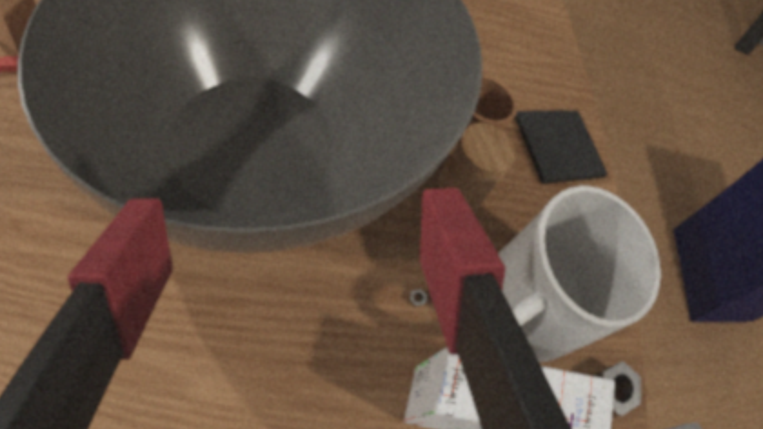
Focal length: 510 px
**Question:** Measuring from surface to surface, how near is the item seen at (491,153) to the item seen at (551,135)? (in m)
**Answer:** about 0.049 metres

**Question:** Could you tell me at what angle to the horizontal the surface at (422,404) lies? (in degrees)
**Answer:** about 90 degrees

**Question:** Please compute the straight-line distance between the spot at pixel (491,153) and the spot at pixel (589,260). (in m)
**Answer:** about 0.099 metres

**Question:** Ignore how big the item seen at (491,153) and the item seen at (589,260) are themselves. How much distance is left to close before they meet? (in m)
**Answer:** about 0.037 metres

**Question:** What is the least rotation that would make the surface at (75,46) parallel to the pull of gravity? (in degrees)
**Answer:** about 21 degrees

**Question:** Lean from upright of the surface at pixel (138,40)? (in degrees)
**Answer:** about 35 degrees

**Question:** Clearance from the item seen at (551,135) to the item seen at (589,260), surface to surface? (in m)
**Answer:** about 0.056 metres

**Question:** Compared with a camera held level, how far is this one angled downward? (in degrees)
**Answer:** about 60 degrees

